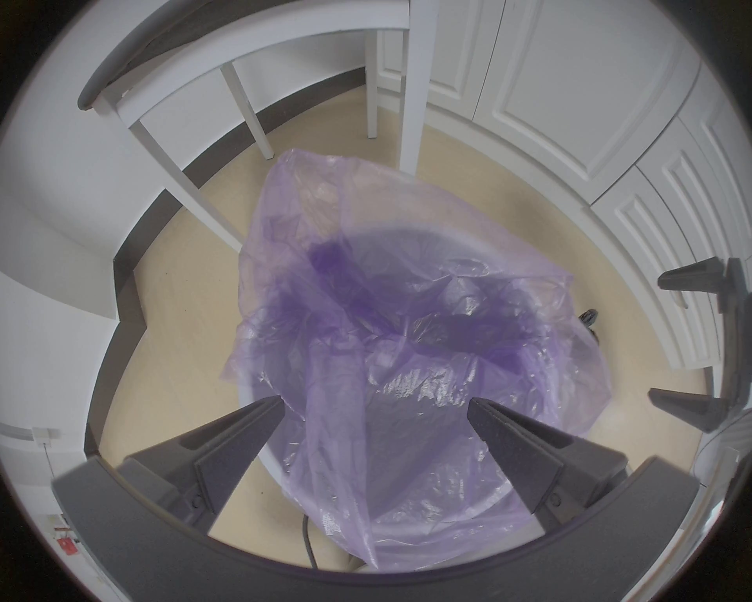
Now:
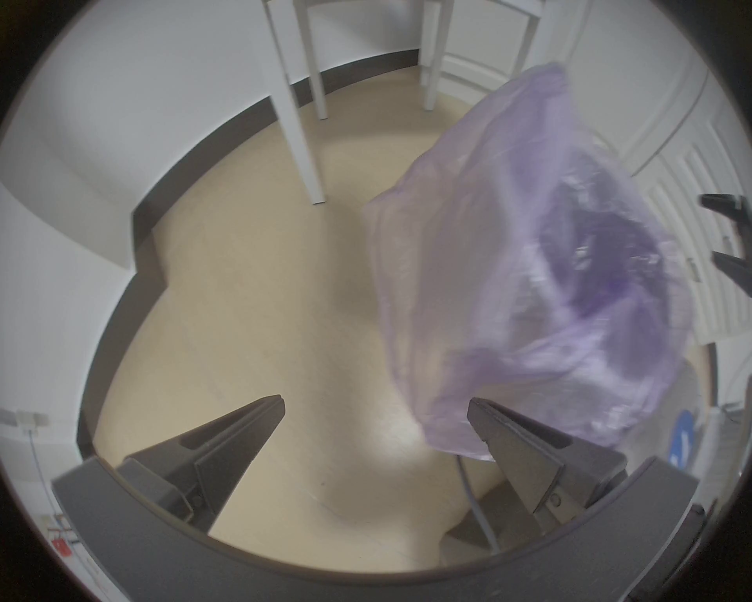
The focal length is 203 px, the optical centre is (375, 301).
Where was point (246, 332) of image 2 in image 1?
[202, 373]
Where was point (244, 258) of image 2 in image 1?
[198, 310]
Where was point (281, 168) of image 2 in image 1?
[227, 219]
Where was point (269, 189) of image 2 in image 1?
[217, 243]
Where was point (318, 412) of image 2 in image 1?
hidden
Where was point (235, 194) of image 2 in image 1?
[193, 246]
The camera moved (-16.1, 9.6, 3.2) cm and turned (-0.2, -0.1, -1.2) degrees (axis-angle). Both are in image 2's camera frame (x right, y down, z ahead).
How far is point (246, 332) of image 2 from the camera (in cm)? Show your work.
Same point in image 1: (202, 373)
Lens distortion: too large to triangulate
Estimated depth: about 31.8 cm
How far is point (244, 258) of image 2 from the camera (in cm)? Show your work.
Same point in image 1: (198, 310)
Lens distortion: too large to triangulate
Estimated depth: about 35.6 cm
